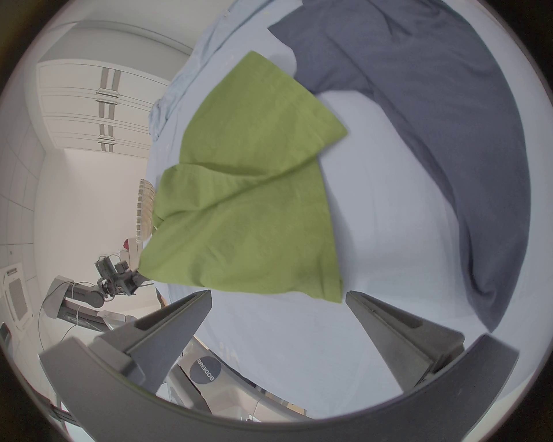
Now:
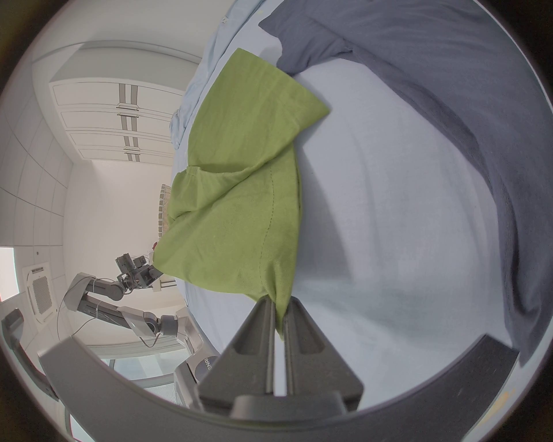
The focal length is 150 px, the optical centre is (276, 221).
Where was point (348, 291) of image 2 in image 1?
[359, 281]
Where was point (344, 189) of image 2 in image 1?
[358, 202]
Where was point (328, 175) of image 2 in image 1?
[344, 189]
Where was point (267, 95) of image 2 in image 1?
[283, 104]
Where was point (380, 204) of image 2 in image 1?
[385, 215]
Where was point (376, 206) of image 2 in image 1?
[381, 217]
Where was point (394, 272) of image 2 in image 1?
[394, 265]
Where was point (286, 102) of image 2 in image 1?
[305, 116]
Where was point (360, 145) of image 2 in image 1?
[372, 169]
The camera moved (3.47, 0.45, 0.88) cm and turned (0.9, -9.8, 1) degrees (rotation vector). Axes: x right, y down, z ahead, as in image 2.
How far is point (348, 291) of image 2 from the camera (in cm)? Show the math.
In image 1: (359, 281)
Lens distortion: too large to triangulate
Depth ≈ 7.2 cm
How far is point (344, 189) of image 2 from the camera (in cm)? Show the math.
In image 1: (358, 202)
Lens distortion: too large to triangulate
Depth ≈ 7.6 cm
